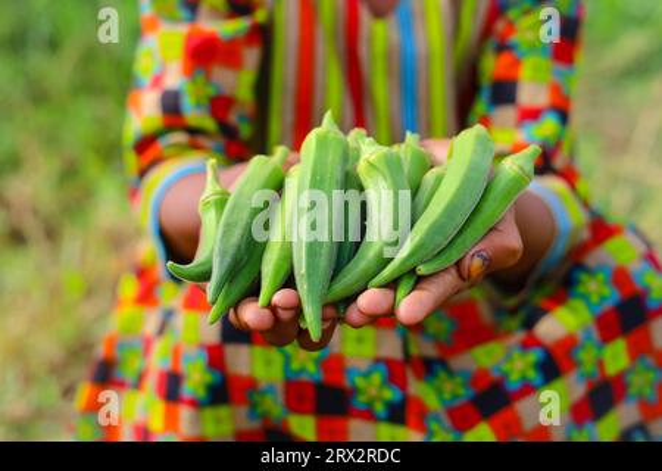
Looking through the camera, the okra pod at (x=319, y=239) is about ninety-two centimetres away.
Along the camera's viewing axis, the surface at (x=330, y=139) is ninety-five centimetres out.
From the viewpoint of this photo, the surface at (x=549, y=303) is one hundred six centimetres away.
